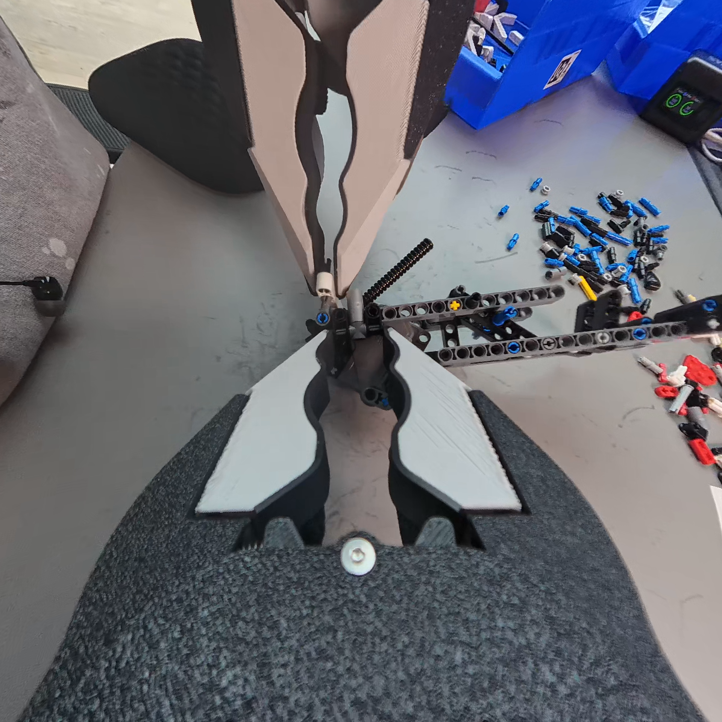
How far back from the lens is the spot at pixel (145,448)?
(A) 163 mm (B) 756 mm (C) 352 mm
Answer:
A
How far back from the lens is the spot at pixel (609,29)?
(A) 111 mm (B) 193 mm (C) 336 mm
Answer:
C
How far back from the lens is the spot at pixel (24,266)?
(A) 114 mm (B) 162 mm
Answer:
B
How far back from the lens is the spot at pixel (584,145)?
(A) 677 mm (B) 482 mm (C) 950 mm (D) 344 mm
Answer:
D
How far back from the lens is the spot at pixel (697,159)?
(A) 368 mm (B) 208 mm
Answer:
A
